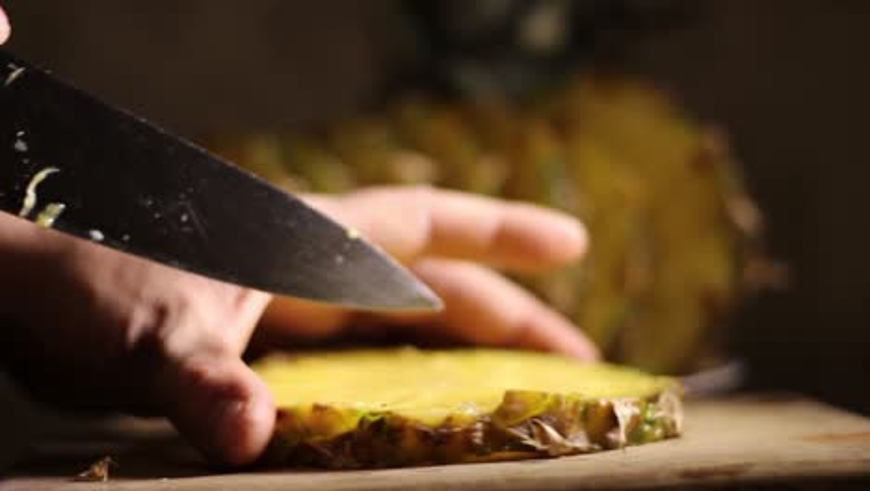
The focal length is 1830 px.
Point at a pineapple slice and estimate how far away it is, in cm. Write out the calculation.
Pixel: (460, 408)
Edges: (281, 408), (679, 404)
Span in pixels = √((679 − 281)² + (408 − 404)²) = 398 px
True span ≈ 10.5 cm
Distance from the camera = focal length × true span ÷ span in pixels = 1830 × 10.5 ÷ 398 = 48.3 cm
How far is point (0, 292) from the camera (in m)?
0.508
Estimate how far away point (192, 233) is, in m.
0.480
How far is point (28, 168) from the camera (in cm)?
46.8
